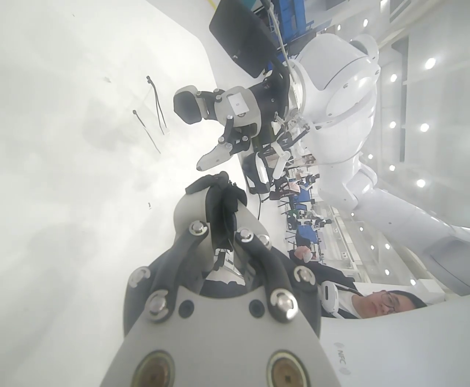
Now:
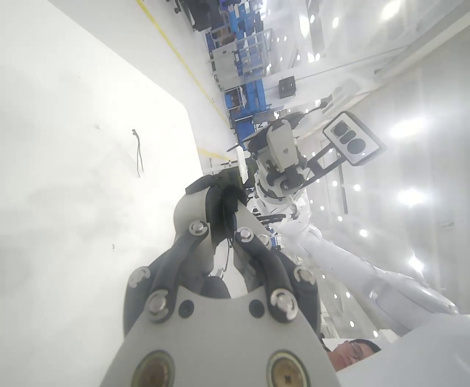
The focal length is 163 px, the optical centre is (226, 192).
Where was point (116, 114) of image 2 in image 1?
[124, 59]
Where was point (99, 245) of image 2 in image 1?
[135, 202]
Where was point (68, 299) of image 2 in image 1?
[119, 247]
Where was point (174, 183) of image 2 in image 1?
[198, 138]
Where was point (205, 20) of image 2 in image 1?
out of view
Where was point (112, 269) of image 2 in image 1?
[152, 223]
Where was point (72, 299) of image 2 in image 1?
[122, 247]
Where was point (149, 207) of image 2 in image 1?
[177, 165]
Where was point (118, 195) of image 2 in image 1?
[144, 154]
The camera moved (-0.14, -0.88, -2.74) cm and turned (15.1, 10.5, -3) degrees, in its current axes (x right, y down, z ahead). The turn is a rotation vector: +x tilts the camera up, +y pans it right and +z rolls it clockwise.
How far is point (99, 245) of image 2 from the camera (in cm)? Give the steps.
Same point in image 1: (135, 202)
Lens distortion: small
Corrected for the turn = (135, 202) rotated by (-15.1, -10.5, 3) degrees = (82, 245)
Parallax in x = 82 - 99 = -17 px
Pixels from centre = 82 - 226 = -144 px
Depth = (focal length * move right - pixels from centre * move ahead) / parallax = (163 * (-0.14) - (-144) * (-2.74)) / (-17) = (-22.82 - 394.56) / (-17) = -417.38 / (-17) = 24.6 cm
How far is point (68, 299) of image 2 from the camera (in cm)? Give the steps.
Same point in image 1: (119, 247)
Lens distortion: small
Corrected for the turn = (119, 247) rotated by (-15.1, -10.5, 3) degrees = (42, 308)
Parallax in x = 42 - 68 = -26 px
Pixels from centre = 42 - 226 = -184 px
Depth = (focal length * move right - pixels from centre * move ahead) / parallax = (163 * (-0.14) - (-184) * (-2.74)) / (-26) = (-22.82 - 504.16) / (-26) = -526.98 / (-26) = 20.3 cm
